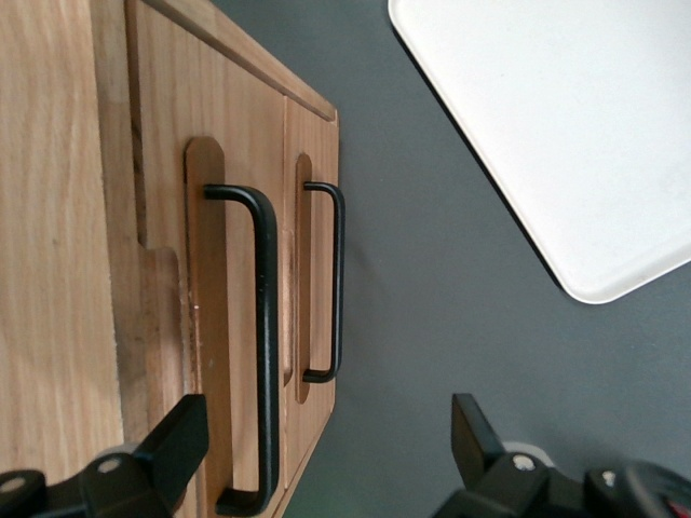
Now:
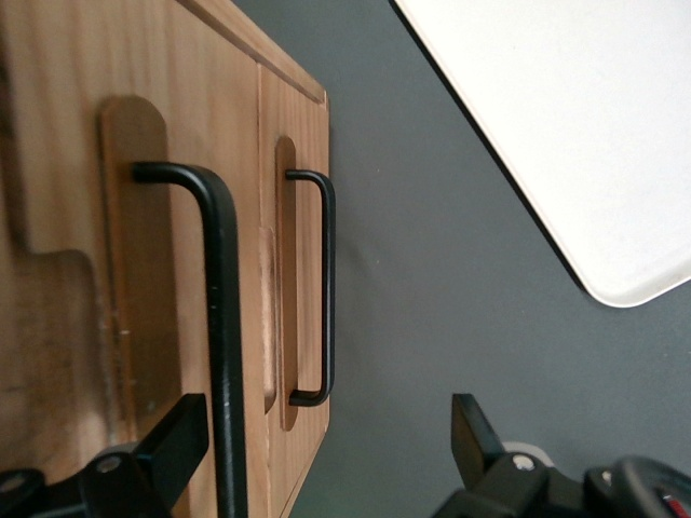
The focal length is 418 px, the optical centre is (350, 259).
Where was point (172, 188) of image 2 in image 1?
[227, 203]
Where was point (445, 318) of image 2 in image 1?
[439, 312]
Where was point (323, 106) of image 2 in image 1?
[334, 123]
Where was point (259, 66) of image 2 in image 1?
[285, 98]
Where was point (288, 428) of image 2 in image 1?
[302, 402]
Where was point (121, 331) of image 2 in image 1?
[194, 306]
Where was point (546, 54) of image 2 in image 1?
[530, 81]
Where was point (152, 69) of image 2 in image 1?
[215, 114]
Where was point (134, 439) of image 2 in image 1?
[199, 387]
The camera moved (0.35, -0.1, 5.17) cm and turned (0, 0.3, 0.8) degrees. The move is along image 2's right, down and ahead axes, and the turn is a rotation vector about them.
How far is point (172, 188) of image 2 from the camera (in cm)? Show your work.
In image 1: (227, 203)
Lens distortion: small
Without the rotation = (227, 203) rotated by (0, -0.3, -0.8) degrees = (224, 205)
Shift in x = 224 - 172 = 52 px
Pixels from centre = 224 - 350 = -126 px
Depth = (focal length * move right - pixels from centre * move ahead) / shift = (418 * 0.35 - (-126) * 5.17) / 52 = (146.3 - (-651.42)) / 52 = 797.72 / 52 = 15.3 cm
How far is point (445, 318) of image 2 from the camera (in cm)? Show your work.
In image 1: (439, 312)
Lens distortion: small
Without the rotation = (439, 312) rotated by (0, -0.3, -0.8) degrees = (437, 311)
Shift in x = 437 - 445 = -8 px, too small to triangulate
Depth by eye ≈ 41.0 cm
